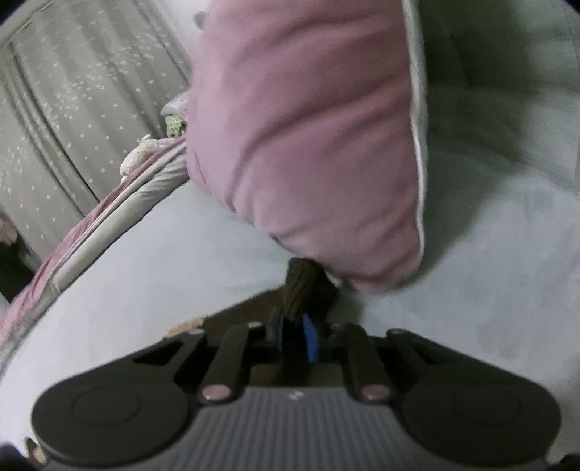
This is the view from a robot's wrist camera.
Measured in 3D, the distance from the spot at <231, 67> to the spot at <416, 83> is 104 millimetres.
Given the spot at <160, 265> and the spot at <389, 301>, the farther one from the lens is the spot at <160, 265>.
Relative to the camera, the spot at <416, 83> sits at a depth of 105 millimetres.
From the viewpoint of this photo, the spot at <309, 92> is 114 millimetres away.
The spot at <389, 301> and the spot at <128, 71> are 2393 millimetres apart.
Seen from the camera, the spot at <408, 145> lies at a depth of 116 millimetres.
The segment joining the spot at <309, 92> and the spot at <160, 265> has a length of 333 millimetres.
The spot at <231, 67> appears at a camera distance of 130 millimetres.
